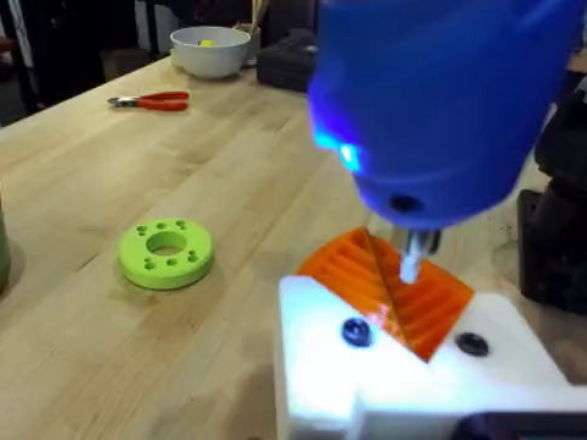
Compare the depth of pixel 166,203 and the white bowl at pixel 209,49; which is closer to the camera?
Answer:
pixel 166,203
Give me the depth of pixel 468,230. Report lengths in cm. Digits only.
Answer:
50.9
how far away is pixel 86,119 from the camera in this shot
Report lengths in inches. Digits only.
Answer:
26.6
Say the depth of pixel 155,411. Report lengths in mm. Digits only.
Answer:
298
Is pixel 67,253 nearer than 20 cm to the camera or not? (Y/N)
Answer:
N
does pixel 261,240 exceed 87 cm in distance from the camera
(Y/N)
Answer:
N
